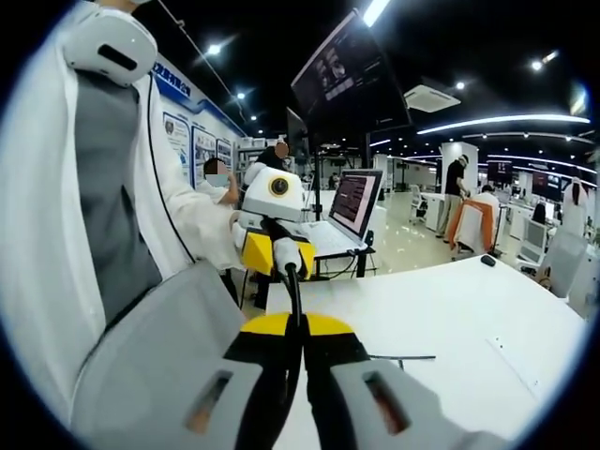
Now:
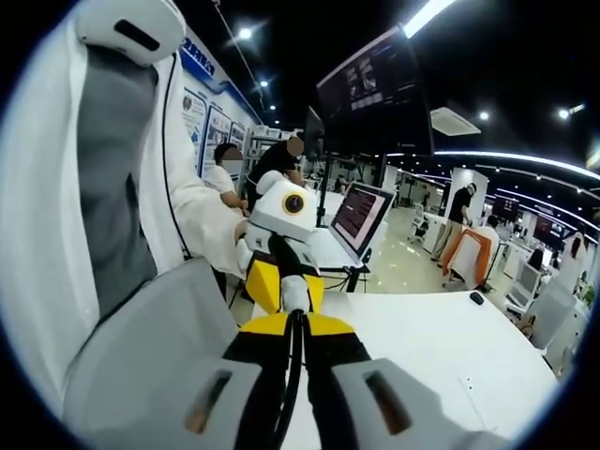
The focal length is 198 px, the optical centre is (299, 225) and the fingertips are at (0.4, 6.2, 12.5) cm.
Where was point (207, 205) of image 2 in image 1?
[201, 207]
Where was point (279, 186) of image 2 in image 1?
[264, 172]
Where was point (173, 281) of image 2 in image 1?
[178, 285]
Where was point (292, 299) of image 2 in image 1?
[282, 253]
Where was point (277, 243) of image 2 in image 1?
[269, 222]
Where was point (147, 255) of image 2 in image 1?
[149, 259]
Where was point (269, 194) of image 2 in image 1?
[255, 181]
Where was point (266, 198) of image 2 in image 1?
[253, 185]
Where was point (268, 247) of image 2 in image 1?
[260, 225]
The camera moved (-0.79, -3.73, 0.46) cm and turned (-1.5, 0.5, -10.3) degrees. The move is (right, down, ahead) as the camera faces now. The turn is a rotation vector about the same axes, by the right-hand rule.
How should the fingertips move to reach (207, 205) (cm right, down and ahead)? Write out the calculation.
In image 1: (201, 207)
Lens distortion: too large to triangulate
Depth by eye ≈ 30.0 cm
Right of the camera ≈ -15.1 cm
Down from the camera ≈ -3.3 cm
Offset = (right, down, depth) - fingertips = (-15.1, -3.3, 30.0) - (0.4, 6.2, 12.5) = (-15.5, -9.5, 17.5) cm
Would the fingertips close on that exact spot? no
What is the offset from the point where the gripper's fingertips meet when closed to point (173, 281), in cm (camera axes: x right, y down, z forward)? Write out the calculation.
In image 1: (178, 285)
Lens distortion: too large to triangulate
Depth by eye ≈ 26.8 cm
Right of the camera ≈ -20.6 cm
Down from the camera ≈ 9.2 cm
Offset = (right, down, depth) - fingertips = (-20.6, 9.2, 26.8) - (0.4, 6.2, 12.5) = (-21.0, 3.0, 14.3) cm
Would the fingertips close on that exact spot? no
